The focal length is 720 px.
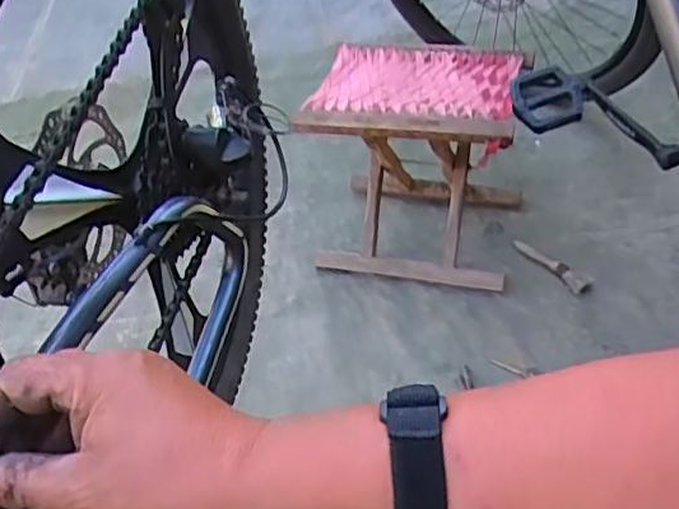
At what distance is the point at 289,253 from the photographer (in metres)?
1.28

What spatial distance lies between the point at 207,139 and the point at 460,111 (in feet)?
1.92

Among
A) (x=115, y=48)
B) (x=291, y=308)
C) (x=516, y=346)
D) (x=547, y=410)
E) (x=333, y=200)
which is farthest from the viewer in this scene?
(x=333, y=200)

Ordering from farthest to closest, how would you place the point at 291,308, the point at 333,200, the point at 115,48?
the point at 333,200 > the point at 291,308 > the point at 115,48

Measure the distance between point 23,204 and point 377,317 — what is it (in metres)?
0.80

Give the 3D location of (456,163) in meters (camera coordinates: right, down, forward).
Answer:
(0.185, -0.144, 1.137)

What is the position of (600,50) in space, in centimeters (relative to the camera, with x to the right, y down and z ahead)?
(53.6, -42.0, 147.8)

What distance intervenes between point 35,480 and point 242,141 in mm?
308

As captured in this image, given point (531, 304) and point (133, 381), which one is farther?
point (531, 304)

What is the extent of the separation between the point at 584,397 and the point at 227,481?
5.66 inches

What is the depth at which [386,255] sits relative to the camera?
122.3 centimetres

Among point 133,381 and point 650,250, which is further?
point 650,250

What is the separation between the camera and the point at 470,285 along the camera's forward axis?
3.792ft

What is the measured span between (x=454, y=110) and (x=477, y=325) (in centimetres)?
32.6

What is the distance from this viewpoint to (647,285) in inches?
42.81

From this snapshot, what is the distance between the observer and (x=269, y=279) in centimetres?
121.7

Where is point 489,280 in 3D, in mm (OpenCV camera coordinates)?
(238, 41, 1140)

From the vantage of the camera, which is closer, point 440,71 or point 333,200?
point 440,71

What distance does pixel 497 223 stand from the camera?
1280mm

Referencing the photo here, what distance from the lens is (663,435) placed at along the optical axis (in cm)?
25.9

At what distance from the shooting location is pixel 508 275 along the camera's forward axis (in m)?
1.15

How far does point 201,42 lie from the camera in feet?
2.35

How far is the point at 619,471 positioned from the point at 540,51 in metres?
1.51
